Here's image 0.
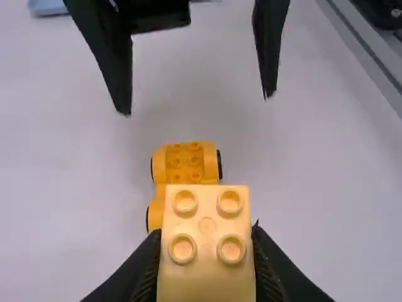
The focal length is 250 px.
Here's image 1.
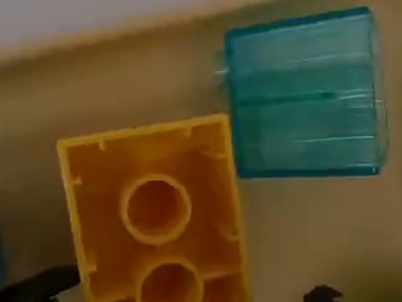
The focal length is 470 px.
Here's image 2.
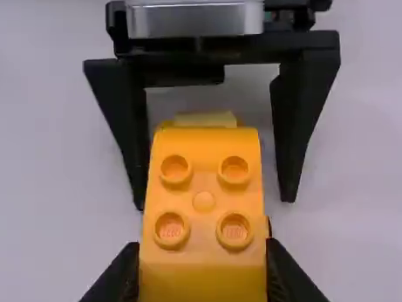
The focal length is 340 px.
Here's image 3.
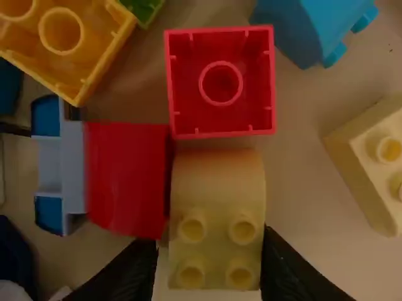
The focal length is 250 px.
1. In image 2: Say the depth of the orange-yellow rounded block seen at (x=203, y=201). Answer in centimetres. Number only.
9.2
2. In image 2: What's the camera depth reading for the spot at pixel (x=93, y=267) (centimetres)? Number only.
17.6
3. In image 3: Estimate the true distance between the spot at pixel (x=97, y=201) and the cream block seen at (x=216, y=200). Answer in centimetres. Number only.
3.8
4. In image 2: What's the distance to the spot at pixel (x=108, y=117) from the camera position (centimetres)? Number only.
16.3
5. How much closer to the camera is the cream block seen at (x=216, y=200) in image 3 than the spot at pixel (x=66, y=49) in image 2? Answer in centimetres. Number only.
17.8
